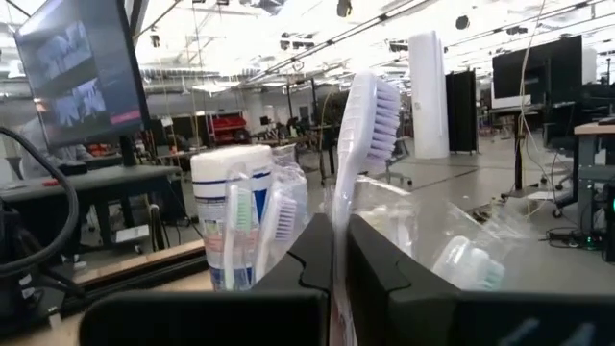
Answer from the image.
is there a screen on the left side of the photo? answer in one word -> yes
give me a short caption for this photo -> robot gripper holding a toothbrush
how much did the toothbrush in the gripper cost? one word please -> unknown
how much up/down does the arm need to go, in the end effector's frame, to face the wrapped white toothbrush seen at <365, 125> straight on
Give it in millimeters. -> Up by 36 millimeters
